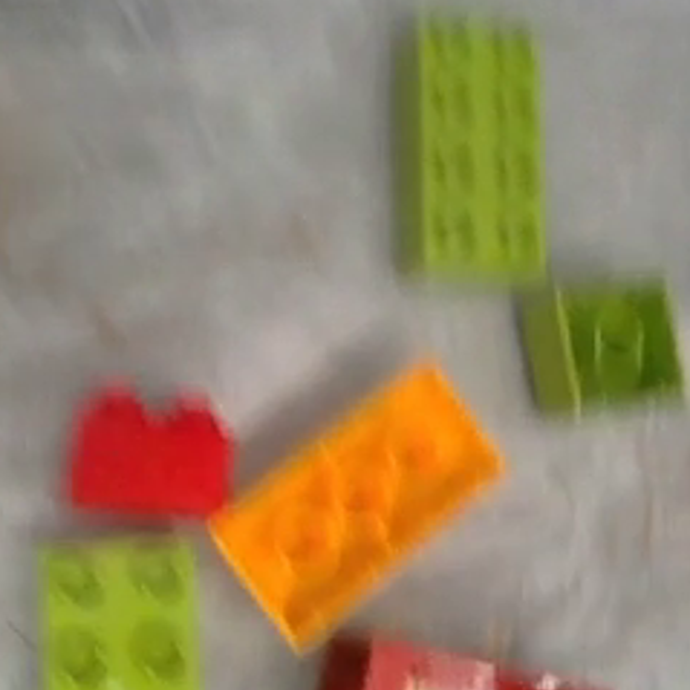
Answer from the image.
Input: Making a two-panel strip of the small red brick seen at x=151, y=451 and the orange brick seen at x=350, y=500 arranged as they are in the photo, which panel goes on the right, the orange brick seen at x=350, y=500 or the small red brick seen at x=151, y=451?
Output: the orange brick
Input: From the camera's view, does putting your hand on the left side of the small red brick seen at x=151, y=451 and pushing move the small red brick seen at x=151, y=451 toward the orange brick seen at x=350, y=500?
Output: yes
